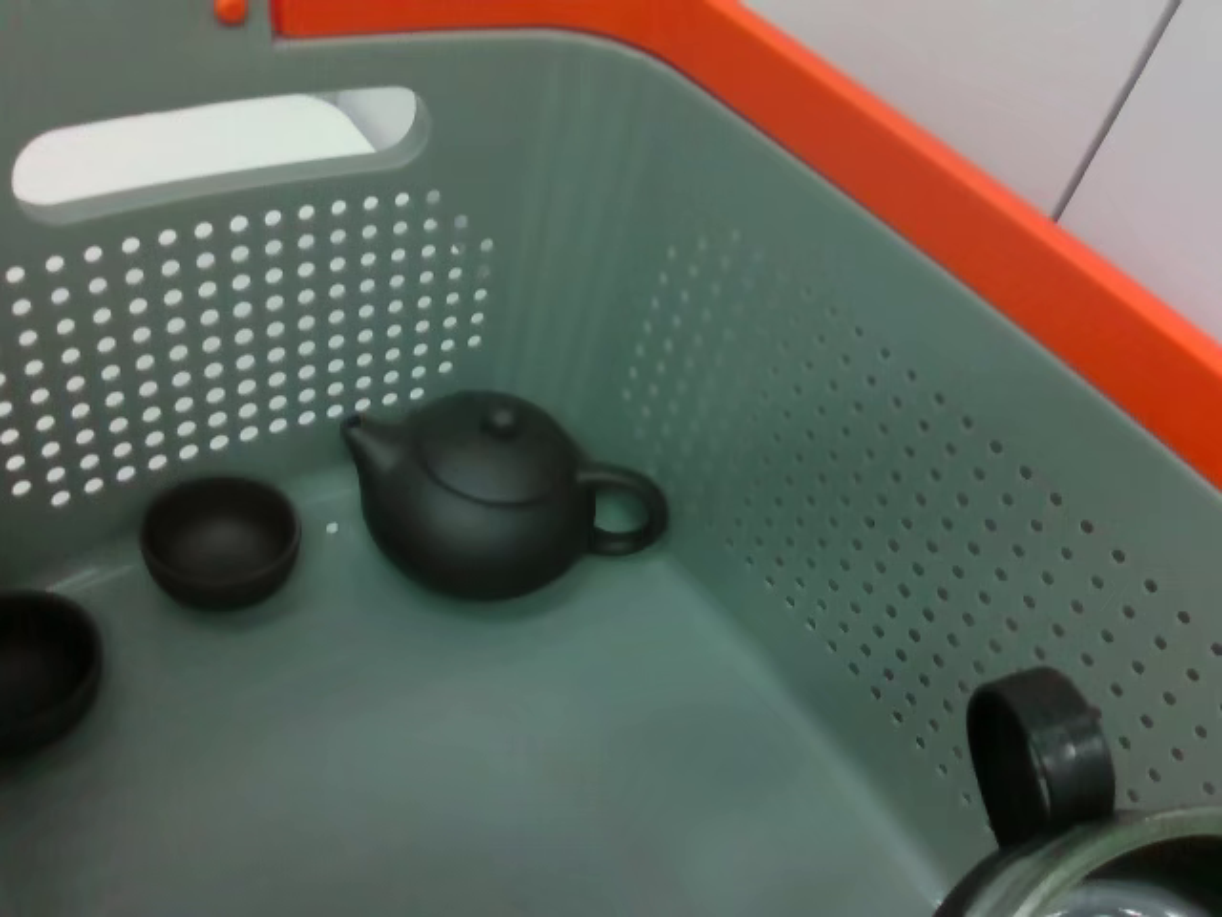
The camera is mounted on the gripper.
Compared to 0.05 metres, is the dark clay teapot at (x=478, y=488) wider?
Yep.
